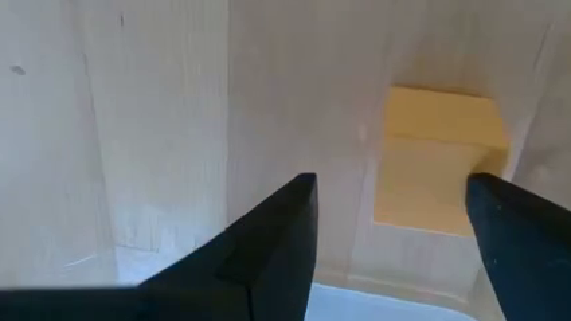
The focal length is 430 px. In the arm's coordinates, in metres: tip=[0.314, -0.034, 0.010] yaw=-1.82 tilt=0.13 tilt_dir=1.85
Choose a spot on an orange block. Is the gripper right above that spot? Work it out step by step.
Orange block: at (446, 141)
Going straight down, the gripper lands at: (392, 195)
Offset right in the image: about 0.013 m
Offset up in the image: about 0.016 m
Image right, in the arm's axes = (cos(yaw), sin(yaw)) = (cos(-1.82), sin(-1.82)) = (-0.247, -0.969)
Image up, in the arm's axes = (-sin(yaw), cos(yaw)) = (0.969, -0.247)
Move = offset right * image right + offset up * image up = 0.013 * (-0.247, -0.969) + 0.016 * (0.969, -0.247) = (0.012, -0.017) m
New position = tip + move = (0.314, -0.034) + (0.012, -0.017) = (0.326, -0.051) m
Distance to move = sqrt(0.012^2 + (-0.017)^2) = 0.021 m
Lined up (within 0.02 m)? 0.021 >= 0.02, so no
